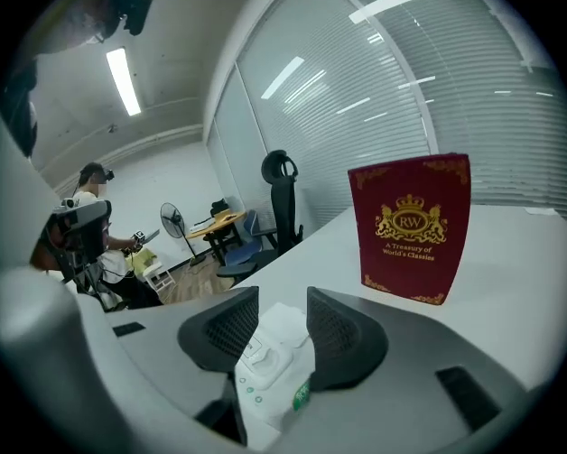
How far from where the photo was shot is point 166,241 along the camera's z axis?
263.0 centimetres

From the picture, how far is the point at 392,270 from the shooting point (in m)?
0.186

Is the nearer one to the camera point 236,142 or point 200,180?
point 236,142

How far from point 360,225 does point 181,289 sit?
2666 millimetres

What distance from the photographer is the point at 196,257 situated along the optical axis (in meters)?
2.913

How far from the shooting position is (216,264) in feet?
7.959

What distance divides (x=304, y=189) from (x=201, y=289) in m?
1.973

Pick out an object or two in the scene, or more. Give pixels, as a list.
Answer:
- pack (271, 357)

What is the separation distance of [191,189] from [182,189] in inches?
8.40

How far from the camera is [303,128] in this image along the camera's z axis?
2.427 ft

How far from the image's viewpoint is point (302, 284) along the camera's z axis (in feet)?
1.040

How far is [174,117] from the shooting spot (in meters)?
2.195

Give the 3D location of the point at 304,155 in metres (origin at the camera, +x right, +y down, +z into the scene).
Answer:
(0.140, -0.472, 0.840)

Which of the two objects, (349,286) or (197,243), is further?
(197,243)

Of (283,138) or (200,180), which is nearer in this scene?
(283,138)

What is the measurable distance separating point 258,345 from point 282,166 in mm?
813

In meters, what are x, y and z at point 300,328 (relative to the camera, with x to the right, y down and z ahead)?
(0.025, 0.157, 0.186)

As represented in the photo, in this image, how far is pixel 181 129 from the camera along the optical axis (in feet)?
7.055
